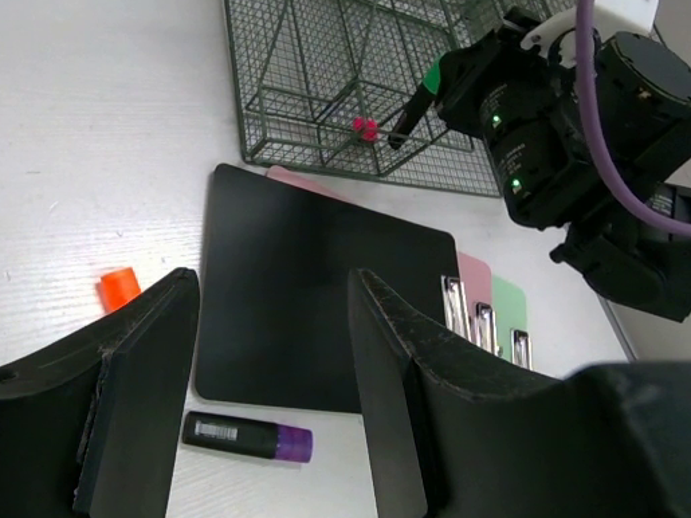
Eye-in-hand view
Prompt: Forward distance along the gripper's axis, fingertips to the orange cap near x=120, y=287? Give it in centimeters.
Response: 12.8 cm

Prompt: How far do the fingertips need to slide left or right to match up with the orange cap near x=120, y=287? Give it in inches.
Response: 4.9 in left

